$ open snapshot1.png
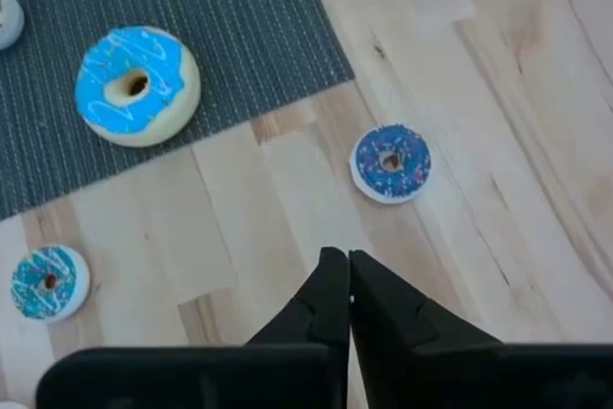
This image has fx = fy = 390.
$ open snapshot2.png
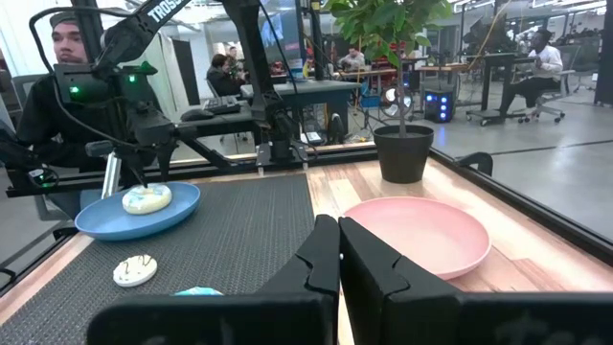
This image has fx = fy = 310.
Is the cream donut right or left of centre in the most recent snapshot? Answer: Left
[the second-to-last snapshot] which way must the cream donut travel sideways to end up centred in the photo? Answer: Right
